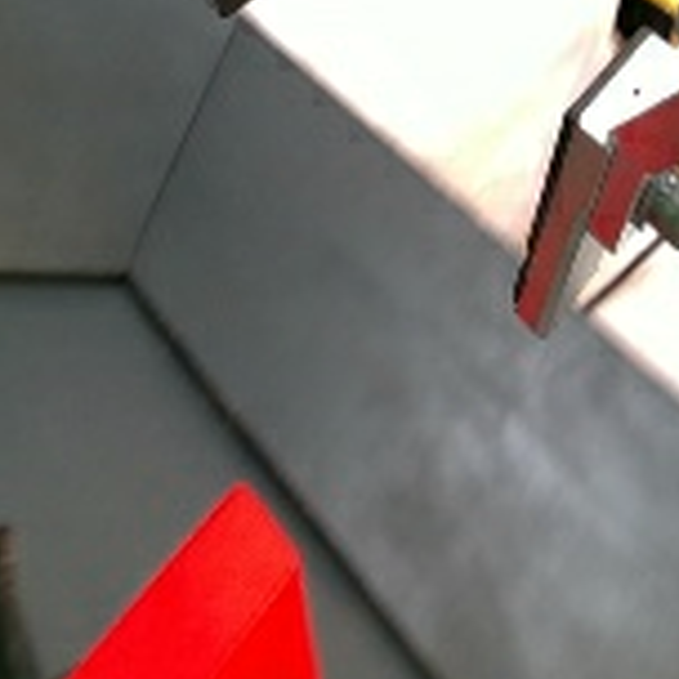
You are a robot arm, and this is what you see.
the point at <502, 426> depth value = 17.0 inches.
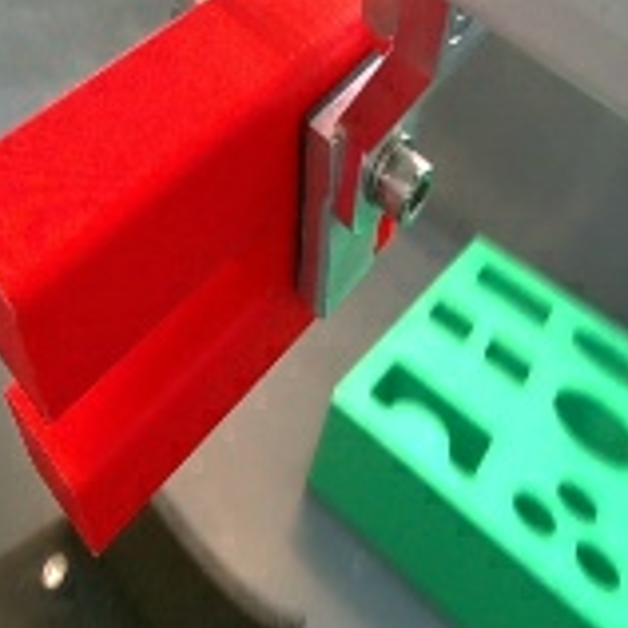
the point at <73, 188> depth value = 3.2 inches.
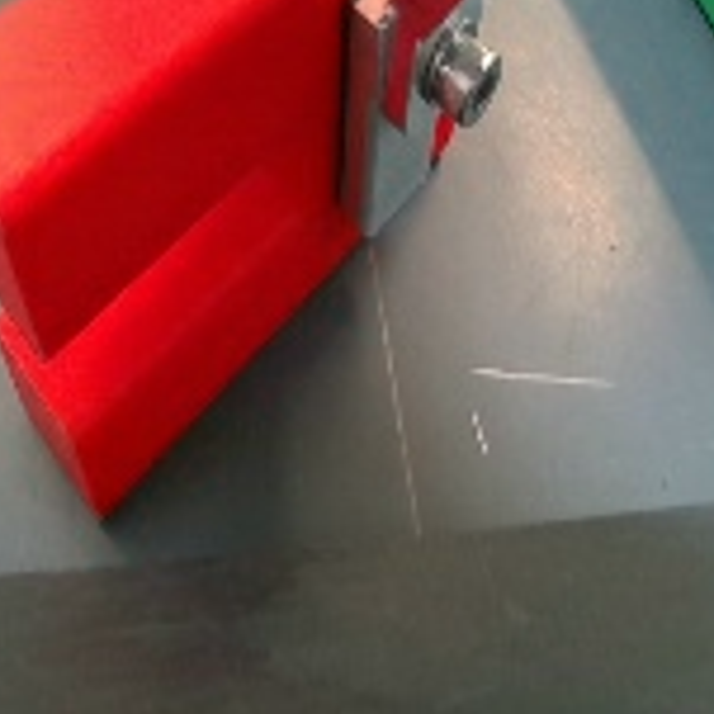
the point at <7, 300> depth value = 4.1 inches.
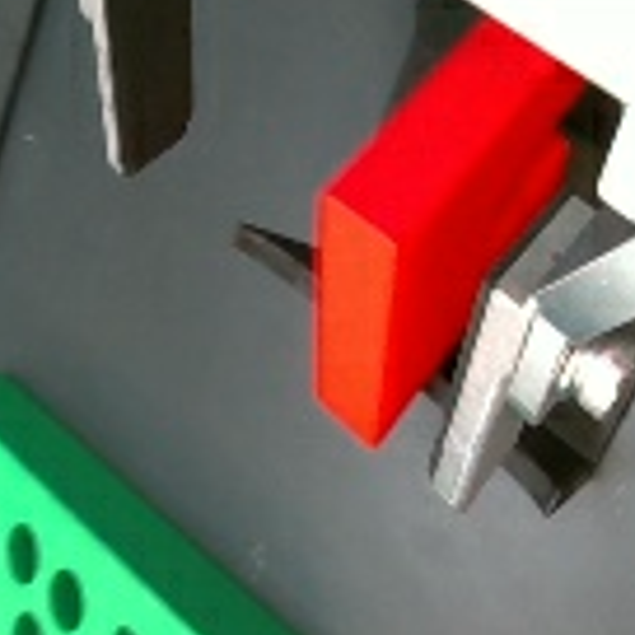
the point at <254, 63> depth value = 13.3 inches.
